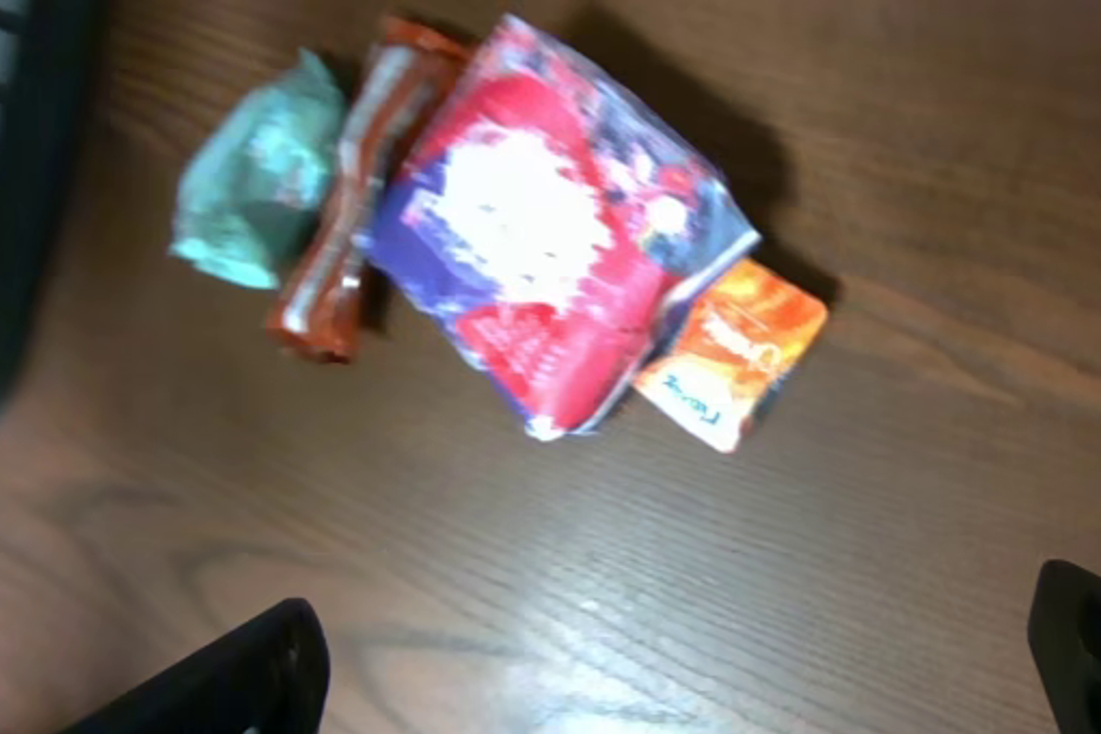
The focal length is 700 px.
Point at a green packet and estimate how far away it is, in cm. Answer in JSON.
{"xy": [257, 175], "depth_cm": 33.3}
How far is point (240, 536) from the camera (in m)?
0.38
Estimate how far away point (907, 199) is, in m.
0.30
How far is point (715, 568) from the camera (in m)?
0.32
